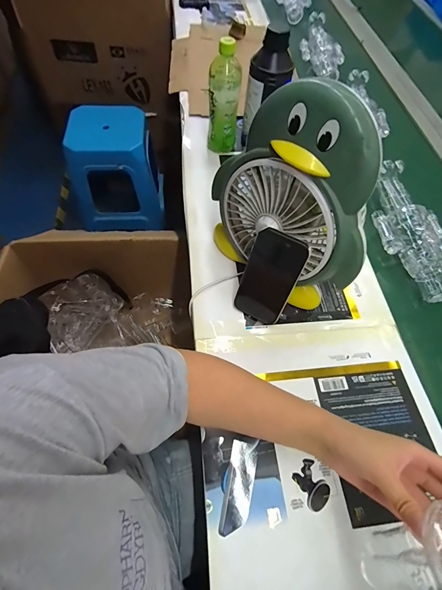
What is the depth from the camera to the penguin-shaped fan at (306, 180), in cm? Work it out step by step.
Edges: (299, 79), (300, 308)
True size parallel to the image plane ≈ 32.5 cm
Size in pixels = √((300 - 299)² + (308 - 79)²) = 229 px
Focal length ≈ 300 px
Distance = focal length · true size / size in pixels = 300 · 32.5 / 229 = 42.6 cm
